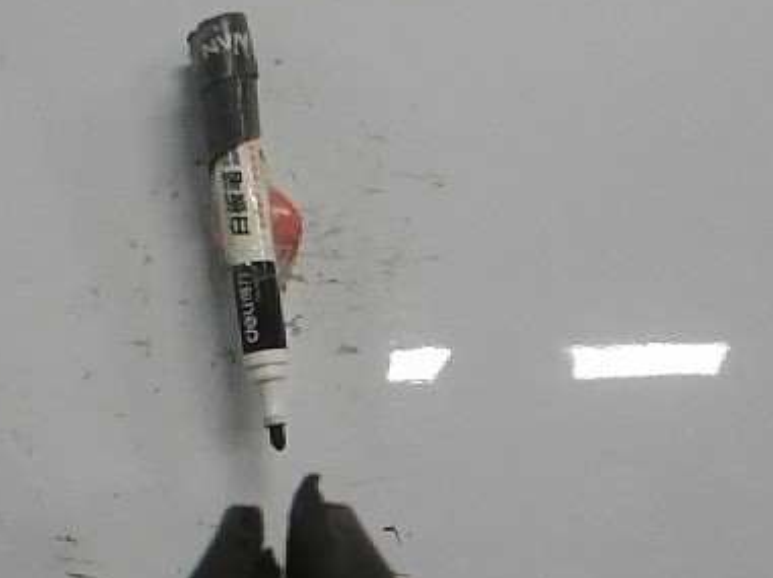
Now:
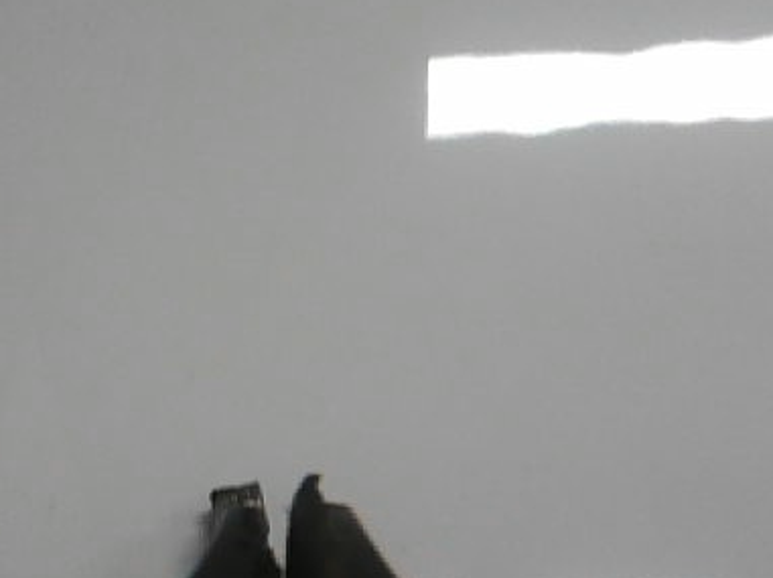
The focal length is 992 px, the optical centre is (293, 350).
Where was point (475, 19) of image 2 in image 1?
out of view
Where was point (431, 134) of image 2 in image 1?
out of view
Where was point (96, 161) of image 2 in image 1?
out of view
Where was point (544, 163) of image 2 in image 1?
out of view
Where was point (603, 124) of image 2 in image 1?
out of view
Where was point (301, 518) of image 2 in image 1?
on the gripper
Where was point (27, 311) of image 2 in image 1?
out of view
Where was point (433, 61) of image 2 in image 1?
out of view
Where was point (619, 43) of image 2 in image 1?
out of view
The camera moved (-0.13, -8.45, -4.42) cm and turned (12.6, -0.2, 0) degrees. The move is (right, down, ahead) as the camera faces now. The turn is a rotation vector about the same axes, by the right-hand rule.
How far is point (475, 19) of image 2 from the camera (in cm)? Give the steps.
In image 1: out of view, so can't triangulate
Depth by eye: about 45.9 cm
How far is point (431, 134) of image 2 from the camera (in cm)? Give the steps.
In image 1: out of view, so can't triangulate
Depth by eye: about 44.5 cm
